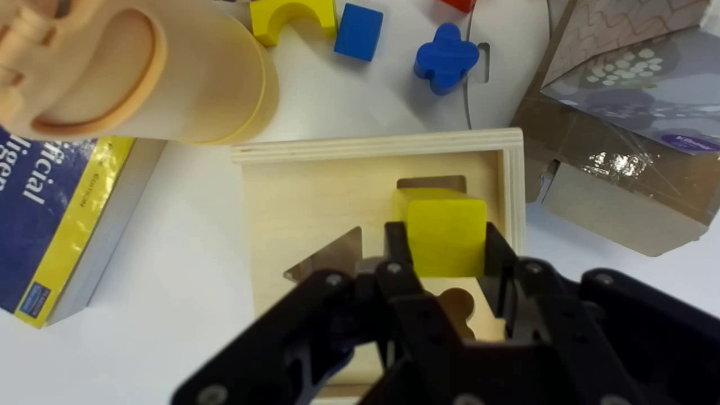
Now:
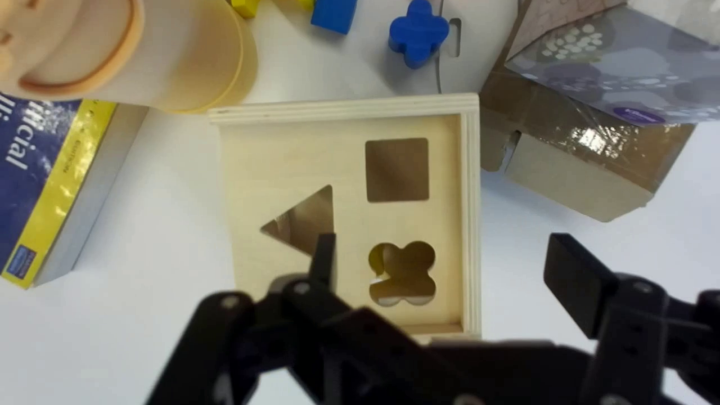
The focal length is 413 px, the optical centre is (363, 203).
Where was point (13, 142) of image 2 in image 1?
[31, 176]
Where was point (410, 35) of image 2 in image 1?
[439, 61]
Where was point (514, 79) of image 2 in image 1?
[550, 105]
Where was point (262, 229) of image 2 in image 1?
[285, 274]
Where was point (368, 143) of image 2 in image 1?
[400, 181]
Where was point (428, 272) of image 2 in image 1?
[467, 322]
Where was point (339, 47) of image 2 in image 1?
[363, 74]
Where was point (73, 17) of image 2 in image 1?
[88, 55]
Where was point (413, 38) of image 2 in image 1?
[442, 64]
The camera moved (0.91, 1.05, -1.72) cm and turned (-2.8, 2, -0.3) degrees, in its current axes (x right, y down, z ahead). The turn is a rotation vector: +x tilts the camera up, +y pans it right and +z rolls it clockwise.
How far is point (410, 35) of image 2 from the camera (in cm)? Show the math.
Match in image 1: (439, 61)
Lens distortion: small
Corrected for the turn = (439, 61) rotated by (2.8, -2, 0.3) degrees = (426, 39)
Shift in x = 426 - 410 = 16 px
Pixels from centre = 426 - 363 = 63 px
Depth = (focal length * move right - pixels from centre * move ahead) / shift = (413 * 0.91 - 63 * (-1.72)) / 16 = (375.83 - (-108.36)) / 16 = 484.19 / 16 = 30.3 cm
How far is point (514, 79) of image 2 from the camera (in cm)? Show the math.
Match in image 1: (550, 105)
Lens distortion: small
Corrected for the turn = (550, 105) rotated by (2.8, -2, 0.3) degrees = (536, 86)
Shift in x = 536 - 514 = 22 px
Pixels from centre = 536 - 363 = 173 px
Depth = (focal length * move right - pixels from centre * move ahead) / shift = (413 * 0.91 - 173 * (-1.72)) / 22 = (375.83 - (-297.56)) / 22 = 673.39 / 22 = 30.6 cm
